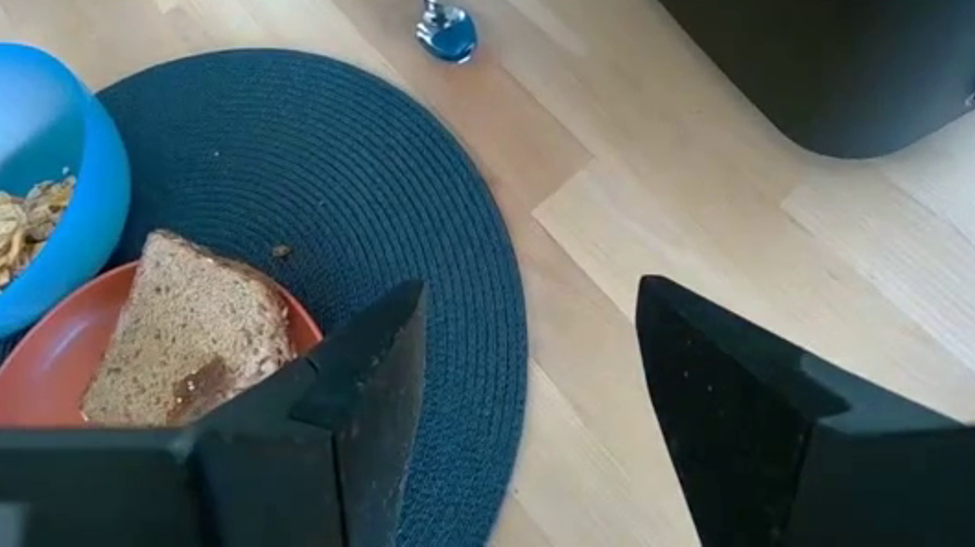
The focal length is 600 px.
[request] If the picture were rotated 90 degrees to the right, would the metal spoon at (445, 30) sit above or below the brown toast slice at (199, 345)?
[reply] Below
[request] To push the brown toast slice at (199, 345) off the nearer of the photo's left and right edges, which side of it do I poke, right or left?
[reply] Right
